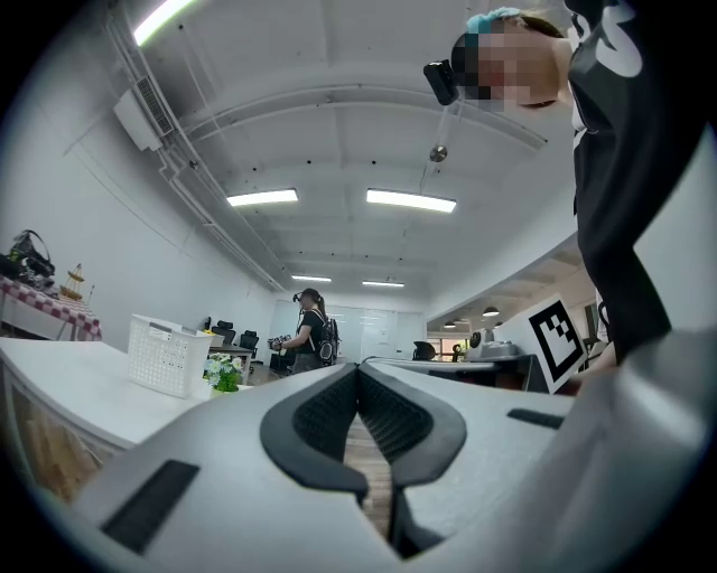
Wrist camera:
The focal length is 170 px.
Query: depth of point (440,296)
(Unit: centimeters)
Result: 468.4 centimeters
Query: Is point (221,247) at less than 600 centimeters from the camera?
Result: yes
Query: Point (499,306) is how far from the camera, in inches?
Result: 188.5 inches
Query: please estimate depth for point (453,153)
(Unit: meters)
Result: 1.954 meters
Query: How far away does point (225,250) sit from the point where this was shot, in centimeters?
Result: 350.7 centimeters
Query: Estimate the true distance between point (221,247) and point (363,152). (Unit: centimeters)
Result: 370.7 centimeters
